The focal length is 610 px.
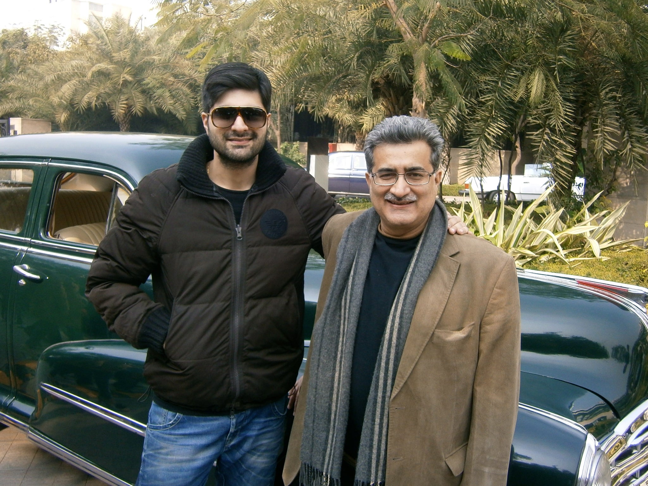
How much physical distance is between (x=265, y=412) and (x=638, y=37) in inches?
257

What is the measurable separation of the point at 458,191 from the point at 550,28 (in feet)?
32.7

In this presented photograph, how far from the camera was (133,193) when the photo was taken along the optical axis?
2240mm

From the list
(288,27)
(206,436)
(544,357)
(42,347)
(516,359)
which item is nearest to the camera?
(516,359)

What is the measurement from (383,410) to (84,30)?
228ft

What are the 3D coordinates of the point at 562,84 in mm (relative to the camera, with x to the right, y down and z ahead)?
(2880, -1916, 7430)

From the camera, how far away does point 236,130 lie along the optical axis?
2164mm

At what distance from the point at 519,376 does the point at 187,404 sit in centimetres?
109

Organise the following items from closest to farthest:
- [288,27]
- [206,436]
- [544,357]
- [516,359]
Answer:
[516,359] → [206,436] → [544,357] → [288,27]

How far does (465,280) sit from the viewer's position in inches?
70.3

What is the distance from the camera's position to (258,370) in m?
2.15

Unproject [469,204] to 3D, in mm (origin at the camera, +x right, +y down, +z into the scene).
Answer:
(2665, -706, 11281)

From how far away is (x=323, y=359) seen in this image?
1982mm

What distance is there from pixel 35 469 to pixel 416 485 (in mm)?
3021

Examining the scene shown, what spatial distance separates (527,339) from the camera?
2809 millimetres

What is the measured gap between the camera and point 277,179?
2.31 meters

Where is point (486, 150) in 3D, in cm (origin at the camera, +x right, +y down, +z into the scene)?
(193, -110, 730)

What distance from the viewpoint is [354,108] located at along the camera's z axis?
32.9 ft

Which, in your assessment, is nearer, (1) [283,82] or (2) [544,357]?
(2) [544,357]

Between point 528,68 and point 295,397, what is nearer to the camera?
point 295,397

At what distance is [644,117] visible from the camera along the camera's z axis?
7770 millimetres

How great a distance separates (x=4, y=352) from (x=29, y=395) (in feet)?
0.93

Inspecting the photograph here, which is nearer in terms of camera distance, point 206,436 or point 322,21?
point 206,436
